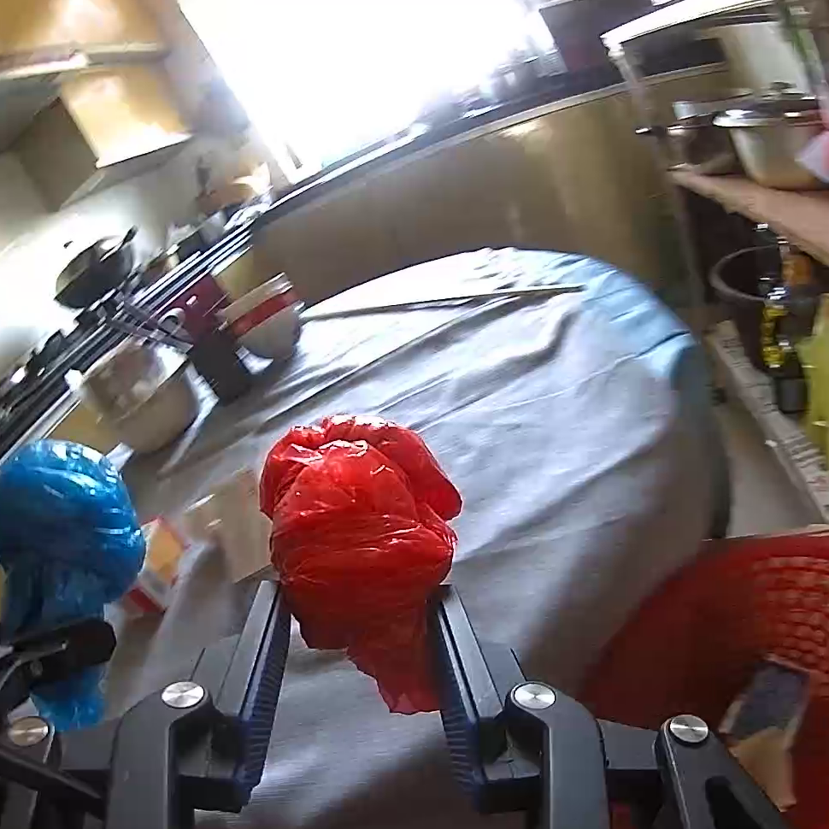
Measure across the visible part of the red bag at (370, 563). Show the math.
Physical span ≈ 4.1 cm
Edge pixels: (271, 552), (449, 573)
Span in pixels = √((449 - 271)² + (573 - 552)²) = 179 px
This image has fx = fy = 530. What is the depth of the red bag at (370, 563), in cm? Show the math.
Distance = focal length · physical span / span in pixels = 530 · 4.1 / 179 = 12.1 cm
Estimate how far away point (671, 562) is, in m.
0.267
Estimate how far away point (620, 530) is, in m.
0.265
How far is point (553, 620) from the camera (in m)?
0.246
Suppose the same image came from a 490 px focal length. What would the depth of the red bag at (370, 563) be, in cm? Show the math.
Distance = focal length · physical span / span in pixels = 490 · 4.1 / 179 = 11.2 cm
